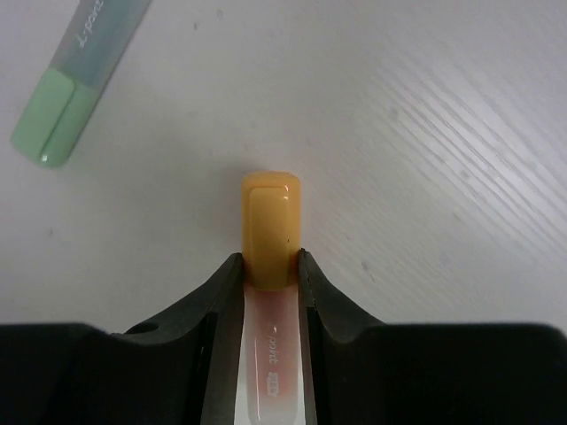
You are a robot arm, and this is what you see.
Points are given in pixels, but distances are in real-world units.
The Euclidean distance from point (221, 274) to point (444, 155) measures 11.1 cm.
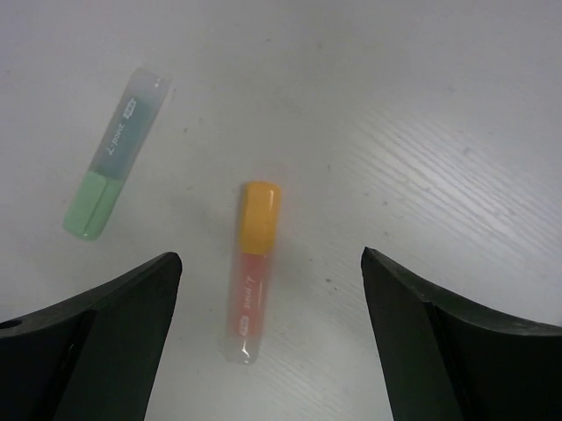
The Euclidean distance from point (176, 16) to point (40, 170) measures 14.0 cm.
